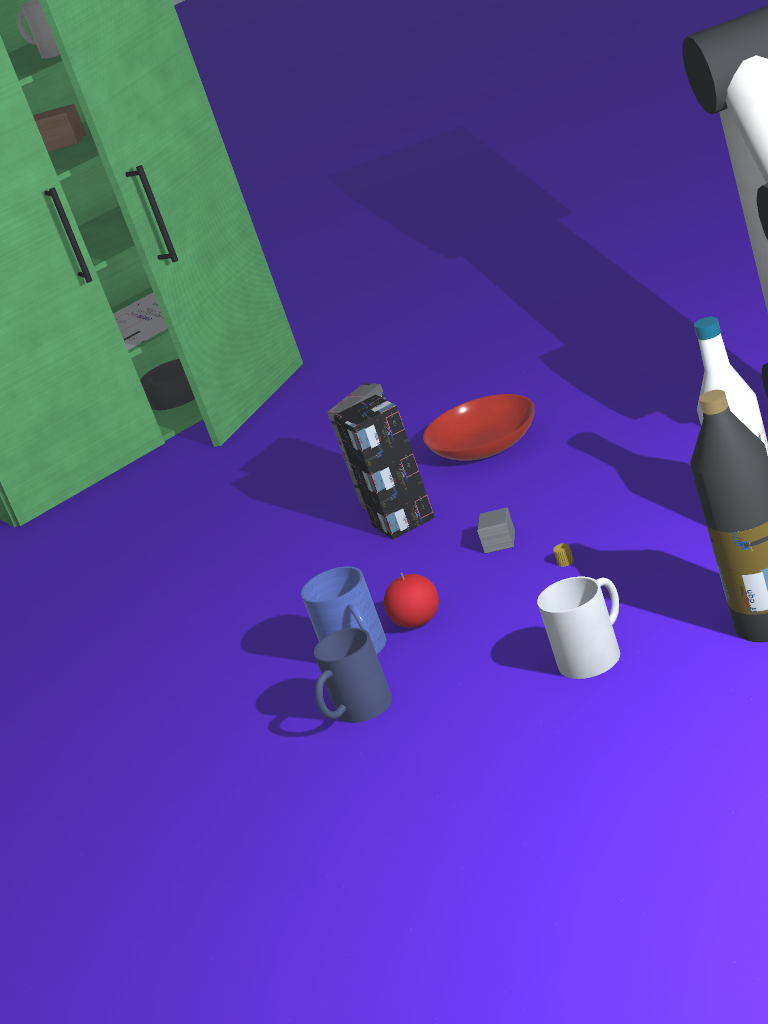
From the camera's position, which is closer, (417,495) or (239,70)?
(417,495)

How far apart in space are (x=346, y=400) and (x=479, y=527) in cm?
33.3

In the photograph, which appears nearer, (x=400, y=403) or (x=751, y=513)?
(x=751, y=513)

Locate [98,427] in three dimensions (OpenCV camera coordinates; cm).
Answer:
(-49.3, -14.6, 333.8)

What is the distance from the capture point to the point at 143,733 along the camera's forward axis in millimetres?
2564

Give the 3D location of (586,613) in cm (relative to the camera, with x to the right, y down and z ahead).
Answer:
(24.2, 12.1, 231.3)

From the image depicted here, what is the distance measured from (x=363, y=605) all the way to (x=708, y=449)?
1.795 ft

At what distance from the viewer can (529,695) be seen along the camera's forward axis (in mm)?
2356

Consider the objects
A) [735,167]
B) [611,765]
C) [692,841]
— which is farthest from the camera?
[735,167]

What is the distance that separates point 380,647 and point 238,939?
1.816 feet

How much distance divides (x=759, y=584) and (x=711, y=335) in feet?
1.102

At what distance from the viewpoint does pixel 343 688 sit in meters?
2.401

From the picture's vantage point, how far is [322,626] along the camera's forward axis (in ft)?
8.304

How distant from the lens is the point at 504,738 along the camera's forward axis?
2292 mm

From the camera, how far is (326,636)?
96.13 inches

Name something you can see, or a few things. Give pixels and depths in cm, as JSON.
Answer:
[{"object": "box", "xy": [384, 466], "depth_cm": 278.6}, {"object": "block", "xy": [496, 530], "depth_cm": 268.4}]

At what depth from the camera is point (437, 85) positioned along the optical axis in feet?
16.308

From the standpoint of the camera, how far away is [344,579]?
2.583m
